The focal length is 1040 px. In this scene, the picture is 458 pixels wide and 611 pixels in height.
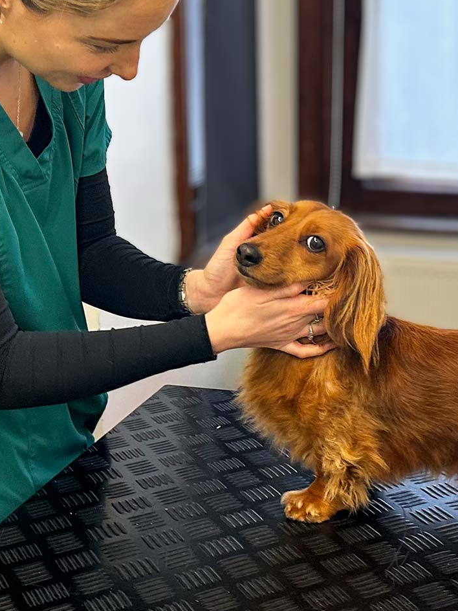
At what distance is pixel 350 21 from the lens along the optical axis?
140 inches

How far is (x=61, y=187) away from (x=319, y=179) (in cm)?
245

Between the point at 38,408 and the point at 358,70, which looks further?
the point at 358,70

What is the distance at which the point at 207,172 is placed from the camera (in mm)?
3382

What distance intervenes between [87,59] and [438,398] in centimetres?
59

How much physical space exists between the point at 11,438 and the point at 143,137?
6.08 feet

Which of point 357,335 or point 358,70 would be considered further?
point 358,70

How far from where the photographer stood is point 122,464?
1461 millimetres

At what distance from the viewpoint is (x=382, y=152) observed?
3.56m

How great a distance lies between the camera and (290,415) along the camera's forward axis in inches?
51.8

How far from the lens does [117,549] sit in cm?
125

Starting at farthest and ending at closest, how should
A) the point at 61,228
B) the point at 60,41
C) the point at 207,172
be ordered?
the point at 207,172 > the point at 61,228 > the point at 60,41

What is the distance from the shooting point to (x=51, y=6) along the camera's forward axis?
1151 mm

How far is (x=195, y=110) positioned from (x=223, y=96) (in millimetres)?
104

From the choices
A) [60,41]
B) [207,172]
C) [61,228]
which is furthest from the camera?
[207,172]

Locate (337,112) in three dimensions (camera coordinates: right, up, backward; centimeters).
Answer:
(38, 68, -364)

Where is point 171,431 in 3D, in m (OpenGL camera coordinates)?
(-0.09, -0.19, -1.57)

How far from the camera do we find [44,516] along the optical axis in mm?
1329

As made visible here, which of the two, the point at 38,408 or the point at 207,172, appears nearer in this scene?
the point at 38,408

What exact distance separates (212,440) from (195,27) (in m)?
2.15

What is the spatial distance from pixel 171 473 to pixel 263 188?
98.8 inches

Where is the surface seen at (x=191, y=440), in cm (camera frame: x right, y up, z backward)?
(-5, -20, -154)

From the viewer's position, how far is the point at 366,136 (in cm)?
355
